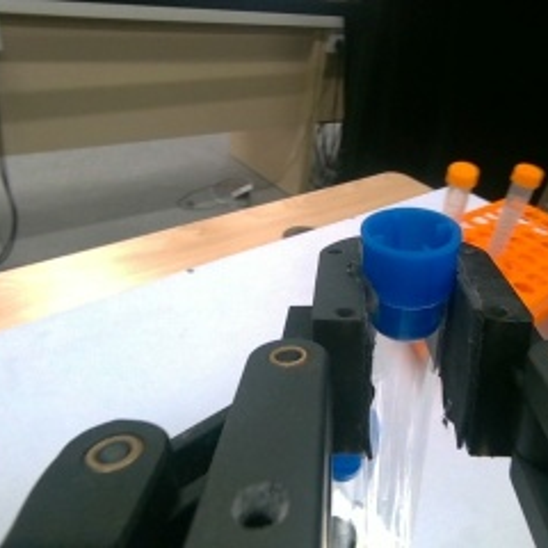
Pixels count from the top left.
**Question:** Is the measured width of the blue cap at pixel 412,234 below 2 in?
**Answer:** Yep

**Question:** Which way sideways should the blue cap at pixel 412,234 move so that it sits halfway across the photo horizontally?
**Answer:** left

